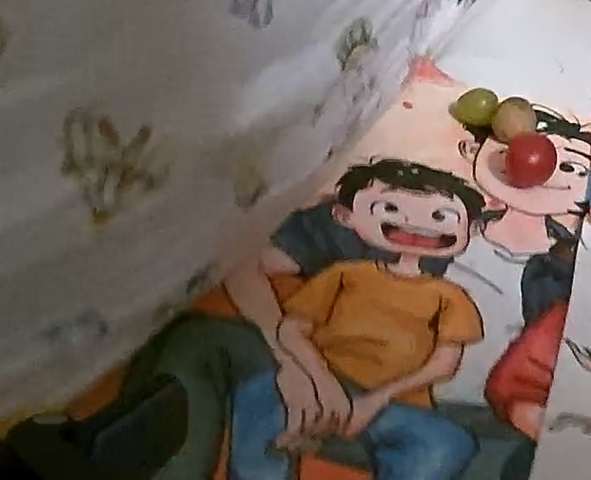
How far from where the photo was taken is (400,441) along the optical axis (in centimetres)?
20.9

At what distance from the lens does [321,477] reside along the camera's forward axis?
19.9 centimetres

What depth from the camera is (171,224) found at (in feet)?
0.628

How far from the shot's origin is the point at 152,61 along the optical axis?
161mm

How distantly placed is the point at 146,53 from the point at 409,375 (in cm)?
14.7

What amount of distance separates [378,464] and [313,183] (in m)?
0.120

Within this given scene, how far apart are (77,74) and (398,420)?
6.03 inches

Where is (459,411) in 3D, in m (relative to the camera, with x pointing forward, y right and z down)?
(0.219, 0.057, 0.062)

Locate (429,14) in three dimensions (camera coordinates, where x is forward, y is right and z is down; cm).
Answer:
(34.7, 7.4, -13.0)

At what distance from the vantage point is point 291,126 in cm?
22.7

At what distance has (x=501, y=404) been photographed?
0.725ft

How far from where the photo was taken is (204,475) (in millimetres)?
197

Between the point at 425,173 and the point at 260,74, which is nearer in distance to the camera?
the point at 260,74

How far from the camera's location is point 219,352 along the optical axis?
23.5cm

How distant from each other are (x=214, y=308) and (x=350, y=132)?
3.86 inches

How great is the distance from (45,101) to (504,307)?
7.85 inches

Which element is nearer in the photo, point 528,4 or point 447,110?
point 447,110

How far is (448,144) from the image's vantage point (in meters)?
0.361

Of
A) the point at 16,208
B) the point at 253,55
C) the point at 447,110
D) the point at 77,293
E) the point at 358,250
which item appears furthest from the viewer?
the point at 447,110

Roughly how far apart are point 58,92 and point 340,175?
7.96 inches

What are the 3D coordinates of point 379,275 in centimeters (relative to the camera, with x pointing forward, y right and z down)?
(27.4, 3.6, 1.5)

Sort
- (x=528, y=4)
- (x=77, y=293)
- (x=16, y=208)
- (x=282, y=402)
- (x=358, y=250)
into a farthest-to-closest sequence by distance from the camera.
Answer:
(x=528, y=4) → (x=358, y=250) → (x=282, y=402) → (x=77, y=293) → (x=16, y=208)

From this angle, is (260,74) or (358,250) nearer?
(260,74)
